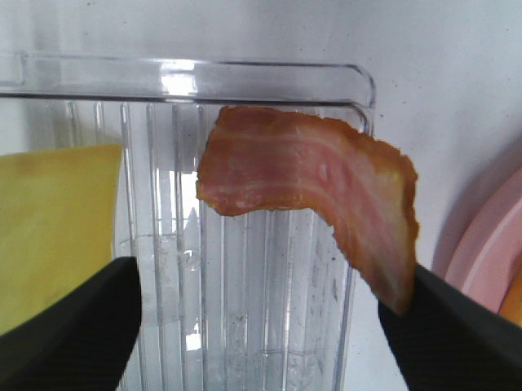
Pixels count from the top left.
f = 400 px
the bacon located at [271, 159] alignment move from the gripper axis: Right by 0.6 cm; up by 1.8 cm.
